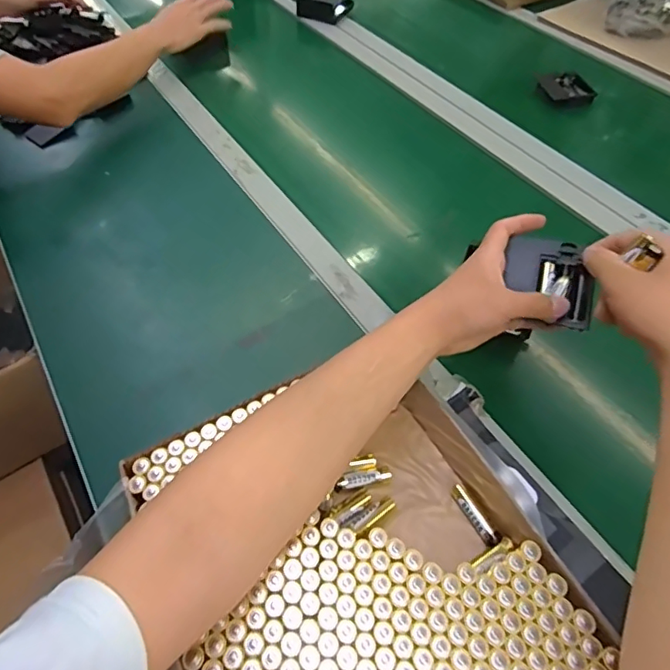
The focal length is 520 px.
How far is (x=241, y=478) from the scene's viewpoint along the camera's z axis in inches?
14.16

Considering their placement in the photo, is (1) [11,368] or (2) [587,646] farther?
(1) [11,368]

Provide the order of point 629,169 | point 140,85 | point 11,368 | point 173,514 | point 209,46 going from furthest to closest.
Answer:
1. point 629,169
2. point 209,46
3. point 140,85
4. point 11,368
5. point 173,514

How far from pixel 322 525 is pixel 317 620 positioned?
59 millimetres

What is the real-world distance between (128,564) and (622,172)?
124.5 cm

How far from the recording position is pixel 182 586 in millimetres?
326

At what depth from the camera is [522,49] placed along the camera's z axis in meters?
1.235

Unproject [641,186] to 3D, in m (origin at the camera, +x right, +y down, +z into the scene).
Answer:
(0.675, -0.333, 1.140)

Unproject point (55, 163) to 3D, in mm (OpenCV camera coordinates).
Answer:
(-408, -252, 728)

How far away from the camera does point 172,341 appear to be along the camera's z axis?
564 mm

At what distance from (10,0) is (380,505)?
1.092 m

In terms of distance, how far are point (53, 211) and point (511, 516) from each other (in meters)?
0.628

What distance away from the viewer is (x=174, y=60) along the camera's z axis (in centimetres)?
94.1

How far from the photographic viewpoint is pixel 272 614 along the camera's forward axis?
1.242 feet

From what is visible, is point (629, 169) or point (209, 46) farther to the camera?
point (629, 169)

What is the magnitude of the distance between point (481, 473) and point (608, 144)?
3.290 ft

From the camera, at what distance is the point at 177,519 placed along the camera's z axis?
13.42 inches

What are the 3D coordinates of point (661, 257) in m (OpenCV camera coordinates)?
(0.241, -0.060, 0.390)

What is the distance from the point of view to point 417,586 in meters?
0.391

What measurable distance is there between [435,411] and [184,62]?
2.749 feet

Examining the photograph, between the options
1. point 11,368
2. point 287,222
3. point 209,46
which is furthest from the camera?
point 209,46

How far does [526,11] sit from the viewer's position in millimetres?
1048

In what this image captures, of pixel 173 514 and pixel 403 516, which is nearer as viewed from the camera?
pixel 173 514
